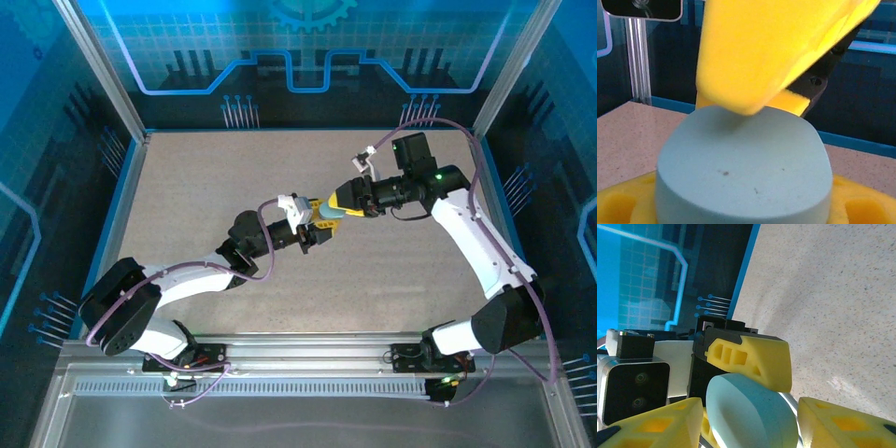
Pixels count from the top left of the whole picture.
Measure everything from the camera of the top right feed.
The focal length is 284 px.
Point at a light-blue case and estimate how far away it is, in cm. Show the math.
Location: (743, 183)
Opposite edges: (656, 181), (832, 181)
Apparent span = 832 − 656 = 176 px
Actual span ≈ 3.5 cm
Depth = focal length × actual span / apparent span = 284 × 3.5 / 176 = 5.6 cm
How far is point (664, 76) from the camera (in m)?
0.81
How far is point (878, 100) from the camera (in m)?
0.60
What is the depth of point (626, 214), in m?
0.07
